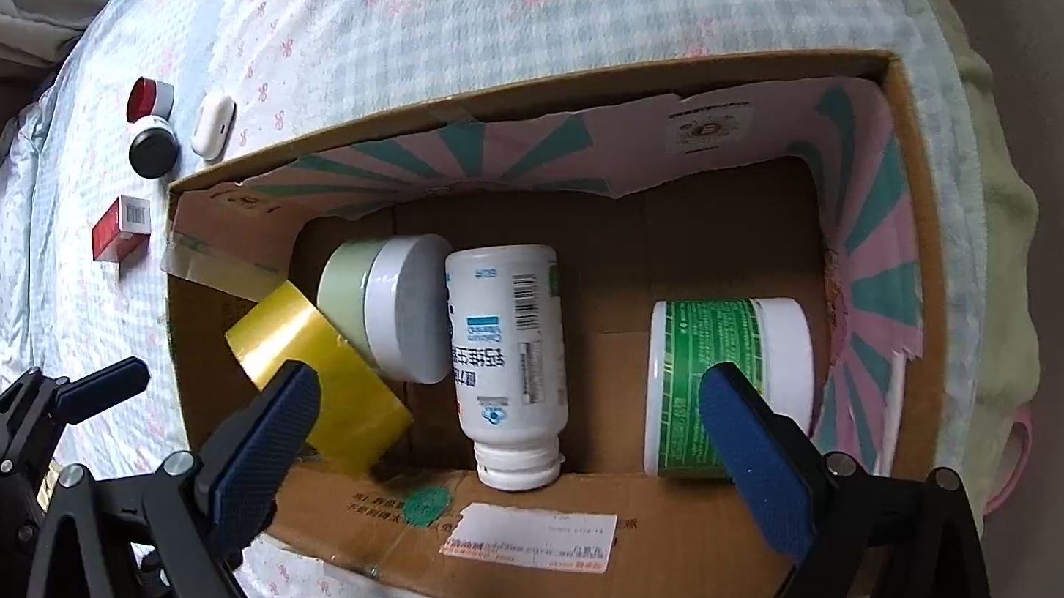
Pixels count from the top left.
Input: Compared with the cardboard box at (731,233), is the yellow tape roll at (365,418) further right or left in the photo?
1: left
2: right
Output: 1: left
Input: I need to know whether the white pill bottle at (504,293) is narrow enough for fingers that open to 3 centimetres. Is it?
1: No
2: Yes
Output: 1: No
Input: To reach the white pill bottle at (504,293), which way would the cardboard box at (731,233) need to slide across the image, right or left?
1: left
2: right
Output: 1: left
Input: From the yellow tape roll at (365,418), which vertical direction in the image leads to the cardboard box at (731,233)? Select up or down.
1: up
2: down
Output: 1: up
